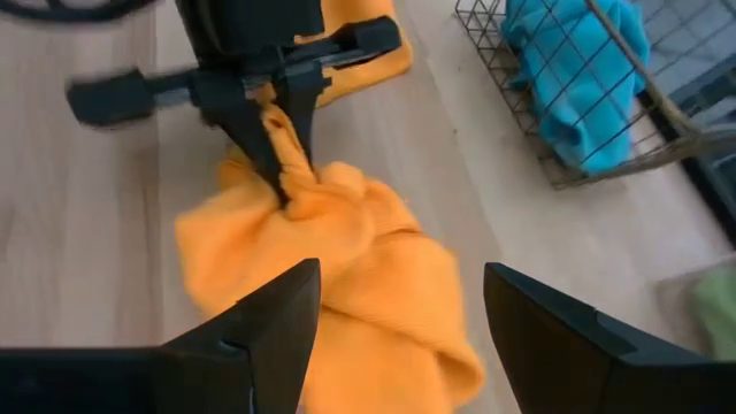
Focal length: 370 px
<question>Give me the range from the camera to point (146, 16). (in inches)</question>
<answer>11.0 inches.</answer>
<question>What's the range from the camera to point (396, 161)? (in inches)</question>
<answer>11.6 inches.</answer>
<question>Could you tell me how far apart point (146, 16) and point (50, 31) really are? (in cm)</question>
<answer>6.1 centimeters.</answer>
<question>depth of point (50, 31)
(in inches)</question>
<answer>9.7 inches.</answer>
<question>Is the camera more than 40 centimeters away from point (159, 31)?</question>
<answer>No.</answer>
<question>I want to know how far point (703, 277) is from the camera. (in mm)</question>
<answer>348 millimeters.</answer>
